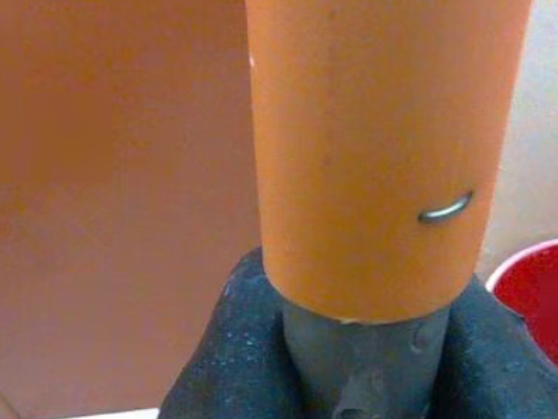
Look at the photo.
What's the z-distance of the point at [381, 416] from the camera?
1. 6.7 cm 2. 12.6 cm
-> 1. 6.7 cm
Which one is deeper in the image, the point at [517, 40] or the point at [554, 72]?
1. the point at [517, 40] 2. the point at [554, 72]
-> 2. the point at [554, 72]
In this photo, does the point at [422, 48] lie less than 2.2 cm from the point the shot was taken from?
1. Yes 2. No
-> 2. No
Range to the point at [391, 363]?
1. 6.2 cm 2. 3.6 cm
-> 1. 6.2 cm
Give me the depth of the point at [73, 418].
1. 98.9 cm 2. 53.4 cm
-> 1. 98.9 cm
